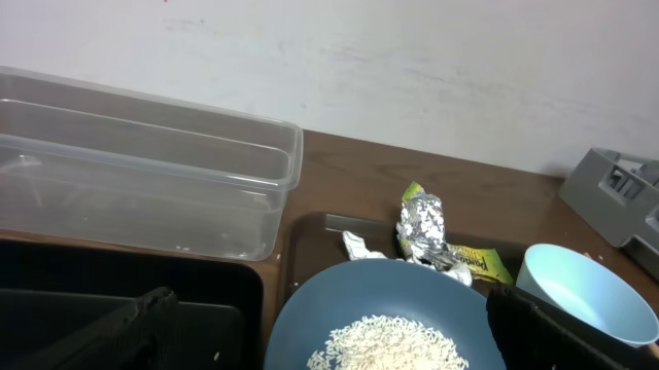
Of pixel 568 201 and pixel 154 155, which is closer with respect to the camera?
pixel 154 155

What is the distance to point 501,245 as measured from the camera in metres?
0.423

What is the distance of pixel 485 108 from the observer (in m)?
0.616

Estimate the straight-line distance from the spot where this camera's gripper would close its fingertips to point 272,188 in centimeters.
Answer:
18.1

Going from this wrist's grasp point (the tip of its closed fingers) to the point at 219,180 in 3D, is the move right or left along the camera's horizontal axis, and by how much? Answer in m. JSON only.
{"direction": "left", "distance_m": 0.085}

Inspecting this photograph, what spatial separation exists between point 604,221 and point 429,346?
1.466ft

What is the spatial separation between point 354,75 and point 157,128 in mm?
335

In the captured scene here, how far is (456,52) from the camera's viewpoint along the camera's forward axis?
562 mm

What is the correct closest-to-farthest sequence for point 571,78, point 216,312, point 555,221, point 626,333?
point 216,312, point 626,333, point 555,221, point 571,78

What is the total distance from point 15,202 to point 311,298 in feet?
0.816

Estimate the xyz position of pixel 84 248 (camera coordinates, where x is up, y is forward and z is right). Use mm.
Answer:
(-44, 234, -175)

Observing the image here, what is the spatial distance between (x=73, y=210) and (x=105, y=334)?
0.857ft

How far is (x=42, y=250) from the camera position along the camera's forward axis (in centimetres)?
23.0

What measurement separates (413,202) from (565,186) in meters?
0.424

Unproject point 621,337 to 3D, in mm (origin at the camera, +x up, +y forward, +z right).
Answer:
(-140, 305, 266)

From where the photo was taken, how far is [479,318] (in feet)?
0.900

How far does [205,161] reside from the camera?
1.250ft

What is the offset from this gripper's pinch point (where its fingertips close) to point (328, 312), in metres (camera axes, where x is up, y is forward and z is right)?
(-0.069, 0.175, -0.002)

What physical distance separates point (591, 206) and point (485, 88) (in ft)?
0.880

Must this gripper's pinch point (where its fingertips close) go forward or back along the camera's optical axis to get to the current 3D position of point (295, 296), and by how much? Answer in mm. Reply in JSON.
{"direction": "forward", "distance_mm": 146}

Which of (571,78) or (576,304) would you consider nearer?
(576,304)

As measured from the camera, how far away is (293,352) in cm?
23.2

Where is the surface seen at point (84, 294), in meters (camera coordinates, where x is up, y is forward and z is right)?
(-0.083, 0.252, -0.189)

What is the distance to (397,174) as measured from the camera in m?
0.553

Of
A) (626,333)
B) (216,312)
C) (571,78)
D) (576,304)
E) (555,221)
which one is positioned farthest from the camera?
(571,78)

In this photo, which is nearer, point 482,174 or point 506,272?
point 506,272

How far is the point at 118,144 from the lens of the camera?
367 mm
